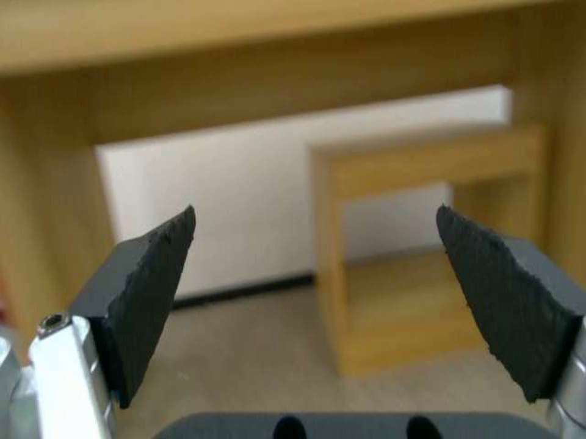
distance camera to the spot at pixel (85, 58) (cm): 49
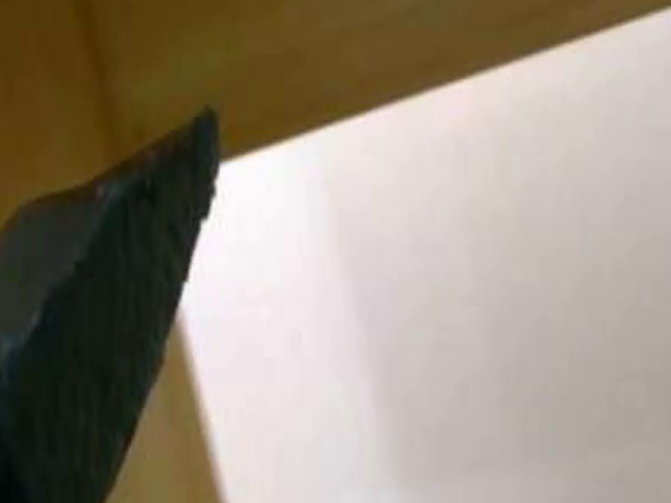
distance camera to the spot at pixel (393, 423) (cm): 86
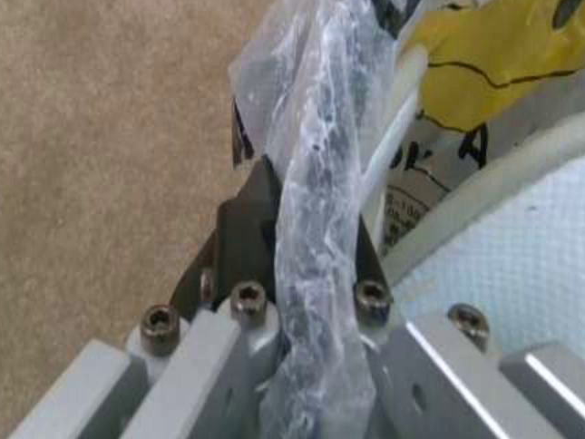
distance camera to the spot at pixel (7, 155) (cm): 39
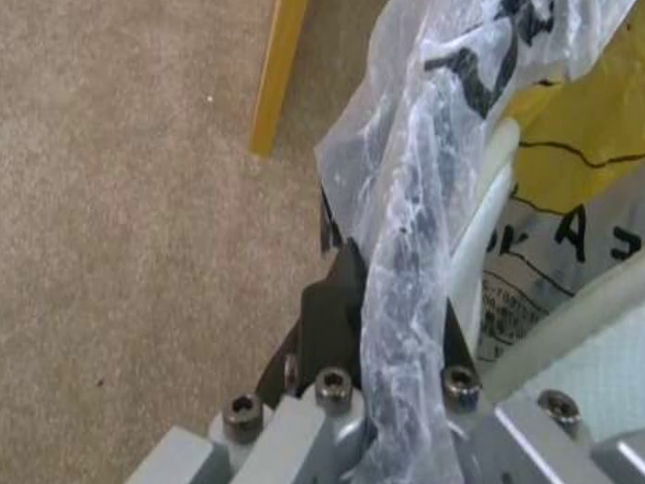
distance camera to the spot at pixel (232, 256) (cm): 46
